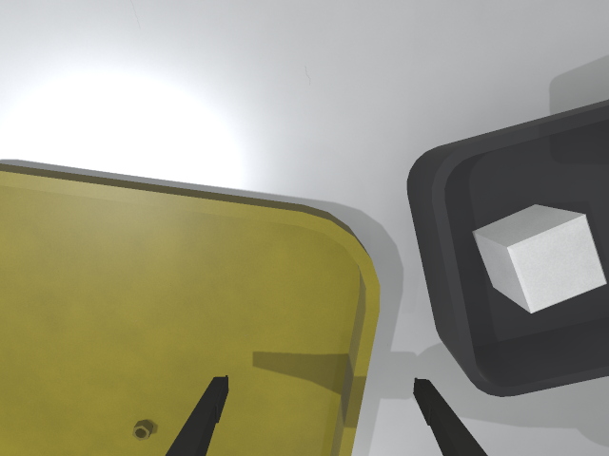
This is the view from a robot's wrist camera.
From the viewpoint of this photo, the cube seen at (540, 256) is 138 millimeters away.
From where the picture was taken, the tray seen at (176, 318) is about 184 millimeters away.
The camera is separated from the nut seen at (142, 433) by 198 millimeters.
